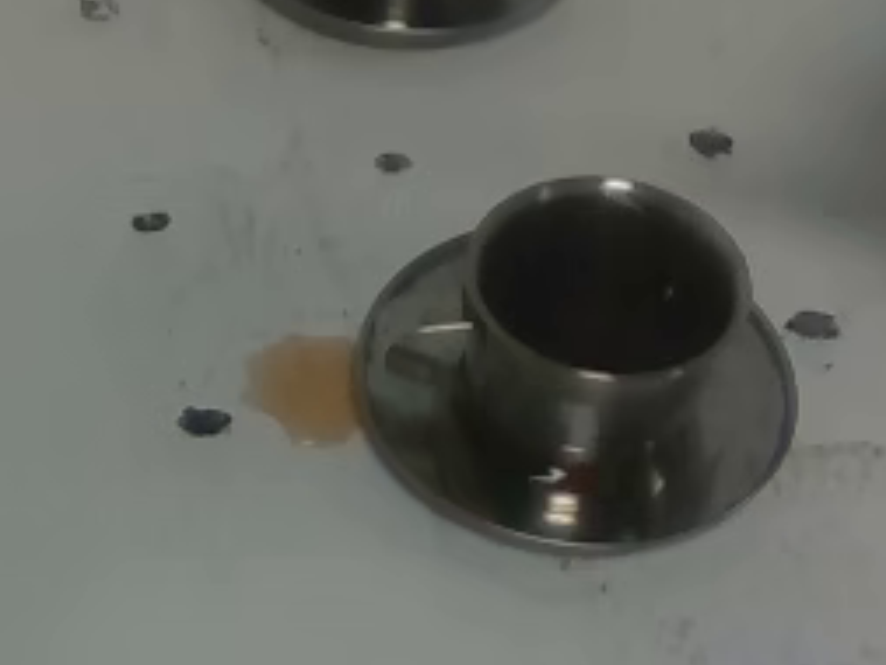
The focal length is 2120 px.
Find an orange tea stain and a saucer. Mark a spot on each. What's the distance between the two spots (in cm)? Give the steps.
Orange tea stain: at (302, 379), depth ≈ 46.3 cm
Saucer: at (646, 502), depth ≈ 43.3 cm
Difference in the image plane ≈ 7.4 cm
Depth difference = 46.3 - 43.3 = 3.0 cm
Total distance = √(difference in the image plane² + depth difference²) = √(7.4² + 3.0²) = 8.0 cm
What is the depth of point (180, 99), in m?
0.51
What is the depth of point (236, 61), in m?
0.52
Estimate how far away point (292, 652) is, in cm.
42.0
